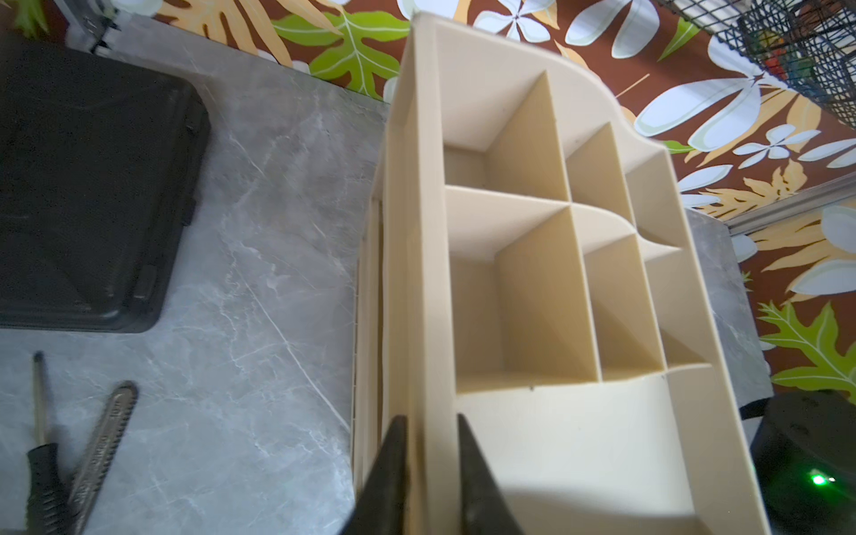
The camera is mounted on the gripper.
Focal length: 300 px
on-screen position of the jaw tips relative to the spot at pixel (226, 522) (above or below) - above
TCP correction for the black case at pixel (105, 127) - left 0.28 m and up 0.07 m
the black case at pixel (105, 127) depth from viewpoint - 0.26 m
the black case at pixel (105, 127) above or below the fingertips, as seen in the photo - above
